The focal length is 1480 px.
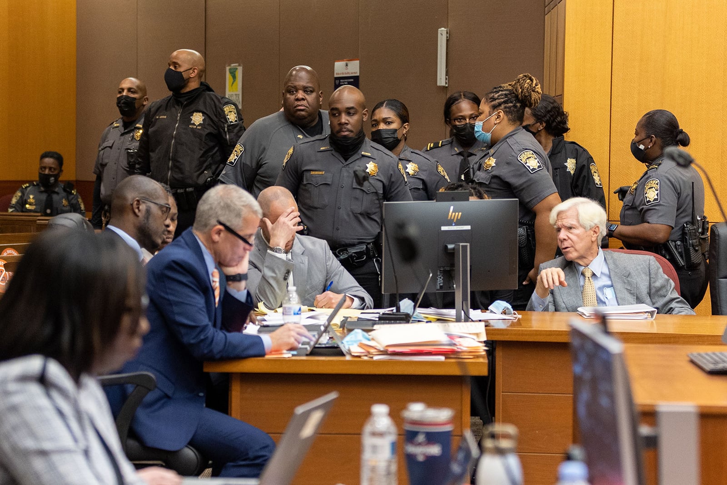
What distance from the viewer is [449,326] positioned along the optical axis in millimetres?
5133

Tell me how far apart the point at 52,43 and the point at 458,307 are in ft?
37.1

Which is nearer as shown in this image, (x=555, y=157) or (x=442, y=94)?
(x=555, y=157)

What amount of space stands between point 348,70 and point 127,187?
752 centimetres

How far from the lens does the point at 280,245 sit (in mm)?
6320

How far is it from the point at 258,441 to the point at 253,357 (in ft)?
0.89

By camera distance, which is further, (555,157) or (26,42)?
(26,42)

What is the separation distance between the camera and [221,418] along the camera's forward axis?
4.41 m

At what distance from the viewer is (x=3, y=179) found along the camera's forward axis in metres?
15.5

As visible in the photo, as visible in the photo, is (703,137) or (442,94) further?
(442,94)

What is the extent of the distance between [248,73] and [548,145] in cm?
563

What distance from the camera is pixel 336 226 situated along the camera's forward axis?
7.43m

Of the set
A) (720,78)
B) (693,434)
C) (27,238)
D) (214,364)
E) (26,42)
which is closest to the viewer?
(693,434)

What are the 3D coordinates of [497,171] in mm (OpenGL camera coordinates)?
(671, 354, -7410)

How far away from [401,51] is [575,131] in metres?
3.21

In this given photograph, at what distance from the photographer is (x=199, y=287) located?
175 inches

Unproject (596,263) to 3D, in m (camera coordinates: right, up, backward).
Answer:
(0.97, -0.09, -6.17)

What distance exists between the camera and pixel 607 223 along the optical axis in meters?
9.71

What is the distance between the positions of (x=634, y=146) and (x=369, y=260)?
2.05 metres

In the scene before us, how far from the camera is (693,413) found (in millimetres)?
2148

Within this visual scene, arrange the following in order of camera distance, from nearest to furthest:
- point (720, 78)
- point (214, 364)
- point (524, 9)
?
point (214, 364)
point (720, 78)
point (524, 9)

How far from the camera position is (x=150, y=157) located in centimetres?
1015

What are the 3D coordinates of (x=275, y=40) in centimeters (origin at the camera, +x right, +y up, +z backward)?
(-82, 189, -1386)
